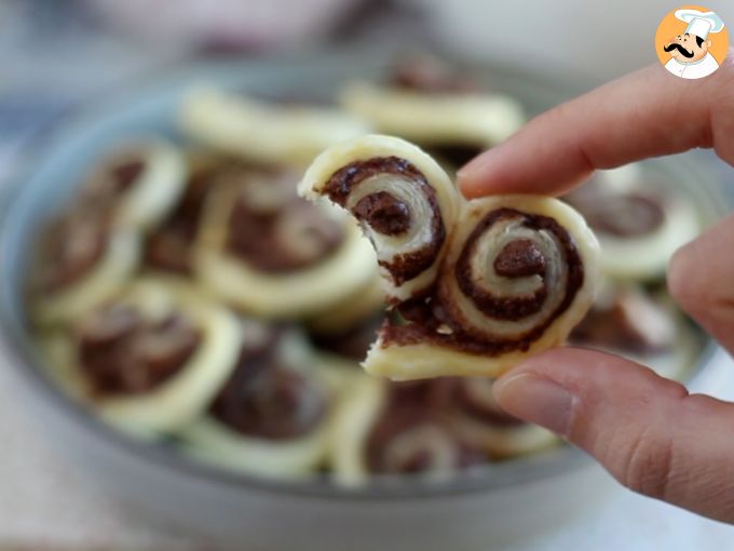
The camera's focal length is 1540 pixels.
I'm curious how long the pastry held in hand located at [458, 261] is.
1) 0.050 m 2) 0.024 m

1) 0.050 m

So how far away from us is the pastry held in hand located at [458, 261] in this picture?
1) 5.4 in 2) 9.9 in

2) 9.9 in

